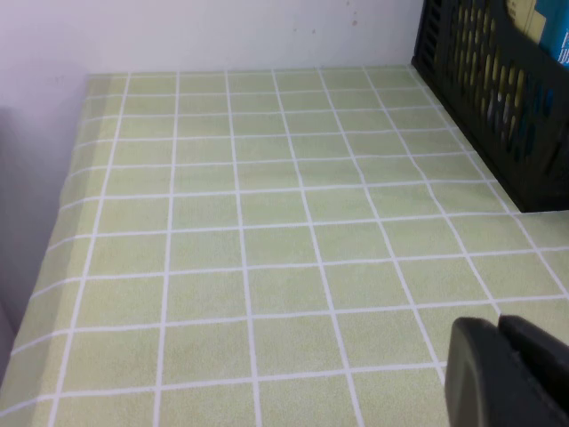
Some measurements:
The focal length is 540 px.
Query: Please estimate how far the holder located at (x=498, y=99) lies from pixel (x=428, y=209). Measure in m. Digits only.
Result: 0.111
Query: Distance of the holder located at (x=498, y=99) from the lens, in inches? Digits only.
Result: 16.8
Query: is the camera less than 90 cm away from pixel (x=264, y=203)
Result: Yes.
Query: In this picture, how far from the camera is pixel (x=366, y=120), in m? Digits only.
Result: 0.496
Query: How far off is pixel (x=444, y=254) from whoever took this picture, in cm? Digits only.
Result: 35.8
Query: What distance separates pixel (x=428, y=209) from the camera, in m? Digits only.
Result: 0.395
